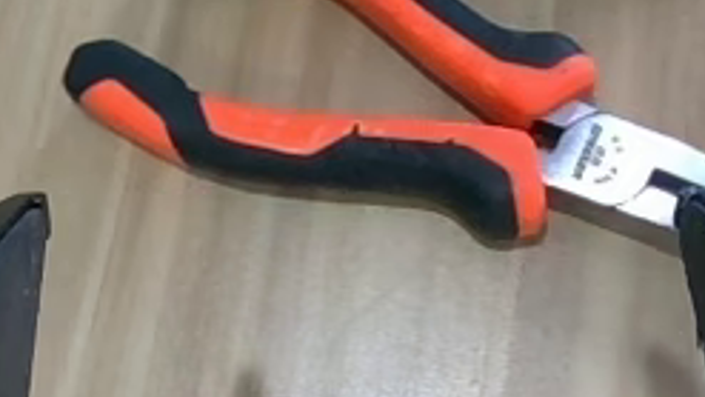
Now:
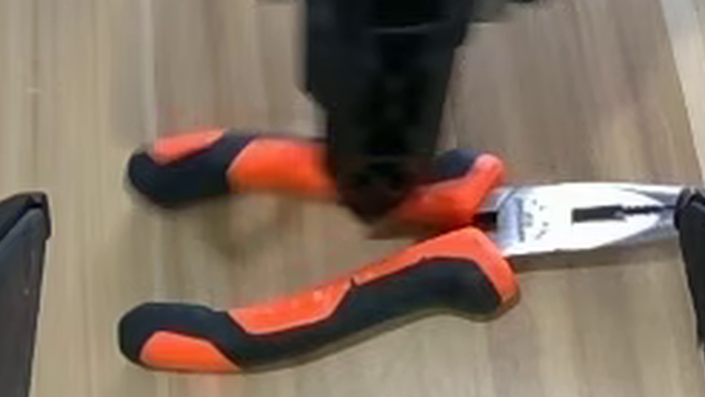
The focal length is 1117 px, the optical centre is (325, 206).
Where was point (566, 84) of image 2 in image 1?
out of view
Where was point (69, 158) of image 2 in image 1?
out of view
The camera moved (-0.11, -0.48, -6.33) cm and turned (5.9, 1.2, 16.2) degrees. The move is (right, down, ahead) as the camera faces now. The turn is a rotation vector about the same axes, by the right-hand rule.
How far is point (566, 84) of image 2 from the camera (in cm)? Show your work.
In image 1: out of view, so can't triangulate
Estimated depth ~ 29.8 cm
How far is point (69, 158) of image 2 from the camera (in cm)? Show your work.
In image 1: out of view, so can't triangulate
Estimated depth ~ 31.7 cm
